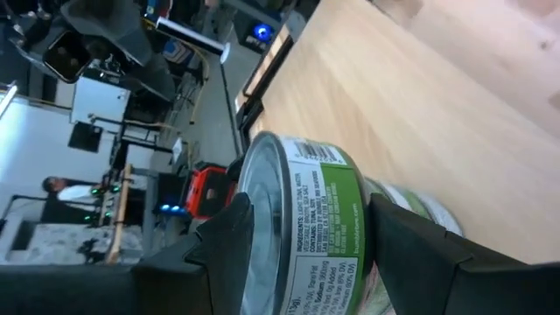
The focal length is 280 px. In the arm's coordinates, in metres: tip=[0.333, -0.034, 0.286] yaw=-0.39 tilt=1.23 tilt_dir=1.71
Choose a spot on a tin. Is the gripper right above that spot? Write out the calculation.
Tin: pixel (297, 228)
Going straight down, the gripper lands at: (309, 209)
Error right in the image ≈ 0.010 m (measured in the arm's xy plane; from this camera angle, the point appears left of the landing spot)
Error up in the image ≈ -0.014 m
Image right, in the arm's axes = (cos(yaw), sin(yaw)) = (cos(-0.39), sin(-0.39)) = (0.925, -0.380)
Image up, in the arm's axes = (-sin(yaw), cos(yaw)) = (0.380, 0.925)
Move = error right × image right + error up × image up = 0.010 × (0.925, -0.380) + (-0.014) × (0.380, 0.925) = (0.004, -0.017) m
Goal = tip + move = (0.333, -0.034) + (0.004, -0.017) = (0.337, -0.051) m
Length of the move = √(0.004² + (-0.017)²) = 0.017 m
Lined up (within 0.02 m)? 0.017 < 0.02, so yes
